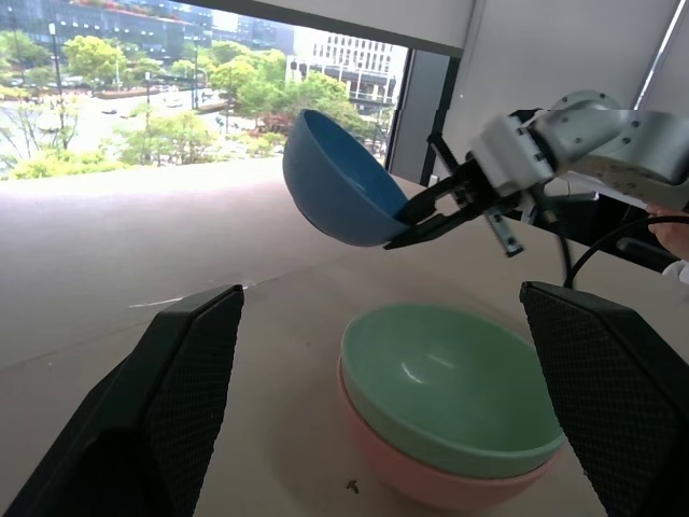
pink bowl in frame = Yes.
3D dist the surface at (207, 219) to the surface at (204, 221) = 0.6 cm.
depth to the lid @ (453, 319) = No lid in view.
